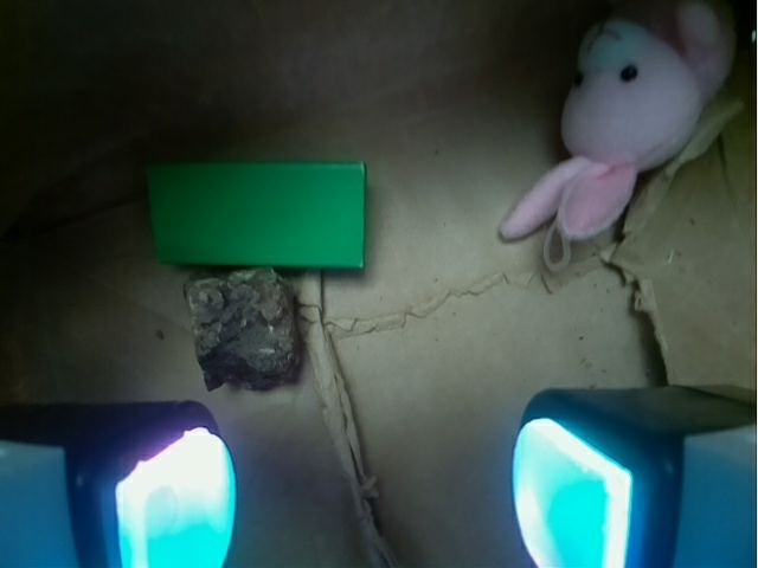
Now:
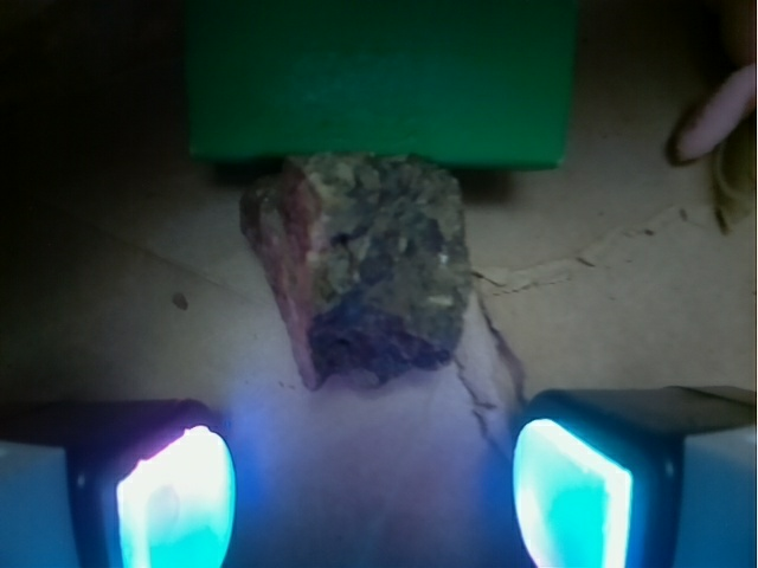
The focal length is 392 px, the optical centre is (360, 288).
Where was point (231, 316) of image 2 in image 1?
[189, 345]
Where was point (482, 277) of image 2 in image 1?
[335, 325]
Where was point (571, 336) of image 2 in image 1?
[395, 364]
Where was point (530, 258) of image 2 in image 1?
[371, 313]
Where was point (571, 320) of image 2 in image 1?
[395, 353]
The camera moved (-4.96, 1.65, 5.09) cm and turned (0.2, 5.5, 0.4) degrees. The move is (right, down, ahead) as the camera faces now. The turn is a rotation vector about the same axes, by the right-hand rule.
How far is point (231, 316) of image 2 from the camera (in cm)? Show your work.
Match in image 1: (189, 345)
Lens distortion: small
Without the rotation = (189, 345) rotated by (-0.2, -5.5, -0.4) degrees = (142, 351)
Parallax in x = 142 − 231 = -89 px
Pixels from centre = 142 − 360 = -218 px
Depth = (focal length × move right − pixels from centre × move ahead) / parallax = (392 × (-4.96) − (-218) × 5.09) / (-89) = (-1944.32 − (-1109.62)) / (-89) = -834.7 / (-89) = 9.4 cm
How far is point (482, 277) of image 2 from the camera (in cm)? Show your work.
Match in image 1: (335, 325)
Lens distortion: small
Without the rotation = (335, 325) rotated by (-0.2, -5.5, -0.4) degrees = (297, 327)
Parallax in x = 297 − 482 = -185 px
Pixels from centre = 297 − 360 = -63 px
Depth = (focal length × move right − pixels from centre × move ahead) / parallax = (392 × (-4.96) − (-63) × 5.09) / (-185) = (-1944.32 − (-320.67)) / (-185) = -1623.65 / (-185) = 8.8 cm
